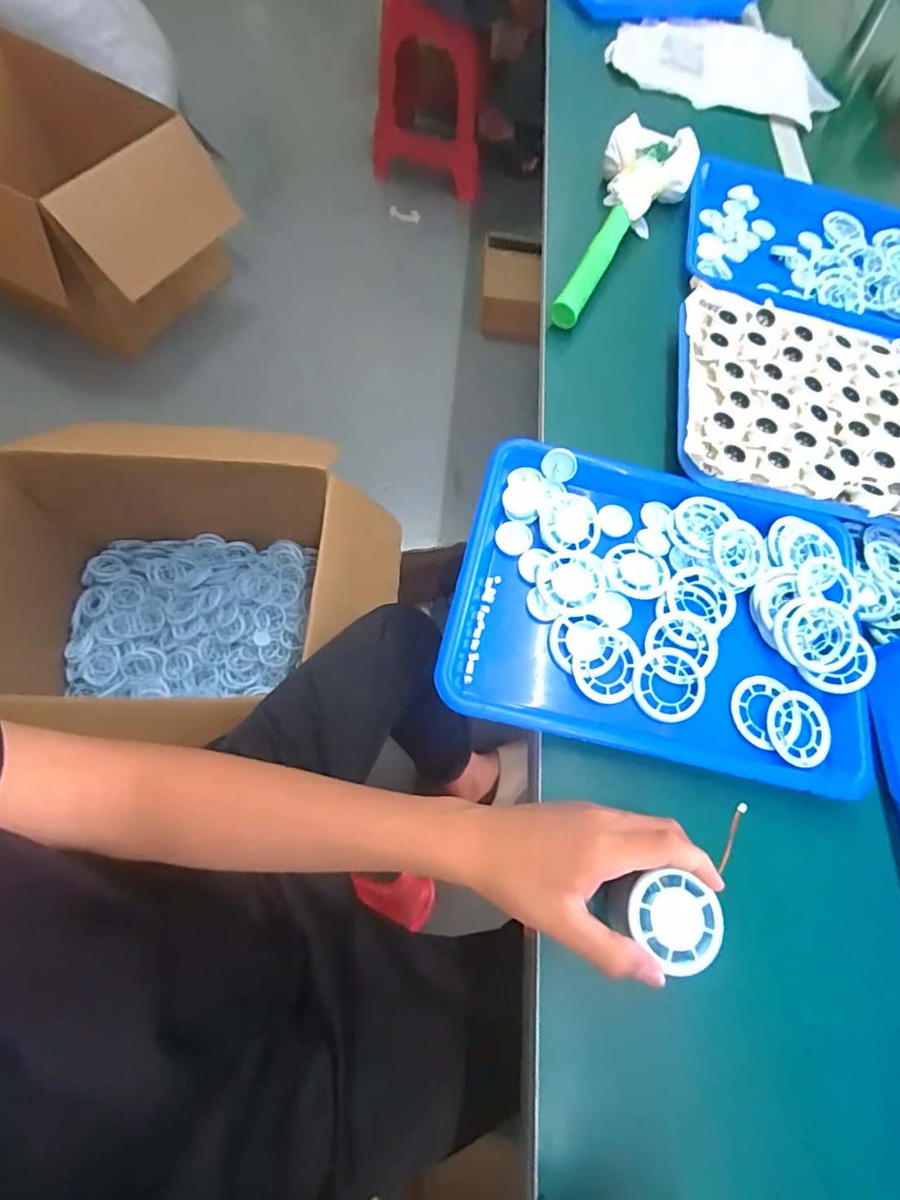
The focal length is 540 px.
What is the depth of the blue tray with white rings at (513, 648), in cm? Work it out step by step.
Edge pixels: (450, 607), (868, 710)
Actual span ≈ 35.6 cm
Apparent span = sqrt((868 - 450)^2 + (710 - 607)^2) = 431 px
Distance from the camera = focal length * actual span / apparent span = 540 * 35.6 / 431 = 44.6 cm
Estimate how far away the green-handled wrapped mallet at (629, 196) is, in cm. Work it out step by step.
Edge pixels: (637, 115), (564, 331)
Actual span ≈ 26.5 cm
Apparent span = sqrt((637 - 564)^2 + (331 - 115)^2) = 228 px
Distance from the camera = focal length * actual span / apparent span = 540 * 26.5 / 228 = 62.8 cm
